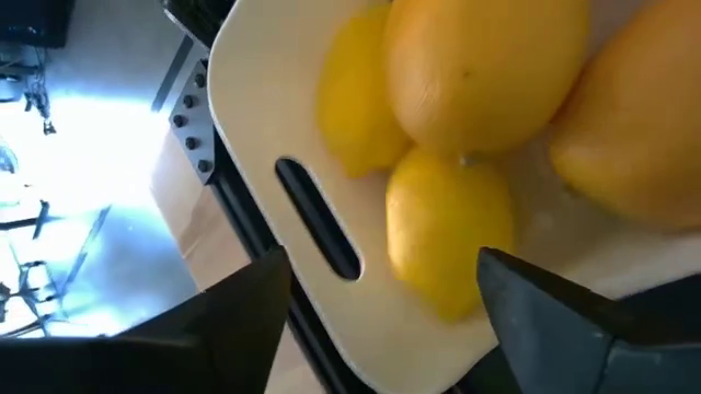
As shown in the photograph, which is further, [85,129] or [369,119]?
[85,129]

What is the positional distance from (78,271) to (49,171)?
0.886m

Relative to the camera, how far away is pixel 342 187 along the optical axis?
0.148 metres

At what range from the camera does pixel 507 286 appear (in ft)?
0.289

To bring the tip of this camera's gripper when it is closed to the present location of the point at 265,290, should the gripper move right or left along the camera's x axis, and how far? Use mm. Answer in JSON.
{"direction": "left", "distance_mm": 30}

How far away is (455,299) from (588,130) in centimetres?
6.9

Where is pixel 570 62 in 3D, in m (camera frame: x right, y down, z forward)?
(0.058, -0.037, 0.094)

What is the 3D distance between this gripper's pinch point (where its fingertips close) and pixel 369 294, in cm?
3.4

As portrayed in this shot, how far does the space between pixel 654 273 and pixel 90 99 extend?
3075mm

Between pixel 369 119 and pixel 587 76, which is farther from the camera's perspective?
pixel 369 119

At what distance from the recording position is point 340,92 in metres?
0.137

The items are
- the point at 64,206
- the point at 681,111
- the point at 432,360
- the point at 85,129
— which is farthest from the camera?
the point at 64,206

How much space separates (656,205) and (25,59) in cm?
383.9

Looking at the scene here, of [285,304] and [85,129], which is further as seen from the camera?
[85,129]

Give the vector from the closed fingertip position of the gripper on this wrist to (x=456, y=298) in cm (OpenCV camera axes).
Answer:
(2.7, 1.6, 1.8)

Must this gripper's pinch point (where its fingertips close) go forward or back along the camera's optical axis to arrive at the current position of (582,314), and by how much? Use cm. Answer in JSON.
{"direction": "back", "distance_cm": 4.5}

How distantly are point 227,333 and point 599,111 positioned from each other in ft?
0.348

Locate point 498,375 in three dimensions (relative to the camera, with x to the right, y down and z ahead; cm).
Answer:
(7.3, 8.8, 17.6)

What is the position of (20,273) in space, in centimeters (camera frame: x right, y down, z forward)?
(-290.1, 62.8, 305.8)

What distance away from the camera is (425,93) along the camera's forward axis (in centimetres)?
10.2

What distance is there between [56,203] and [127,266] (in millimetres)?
1192

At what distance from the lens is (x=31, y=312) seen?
3022 mm

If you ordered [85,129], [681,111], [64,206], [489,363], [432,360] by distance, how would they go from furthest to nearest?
[64,206] > [85,129] > [489,363] > [432,360] > [681,111]

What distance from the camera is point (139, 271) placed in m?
2.381

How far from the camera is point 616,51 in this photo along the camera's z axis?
0.093 meters

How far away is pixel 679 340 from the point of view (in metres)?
0.055

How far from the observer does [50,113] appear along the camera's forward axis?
282.0 centimetres
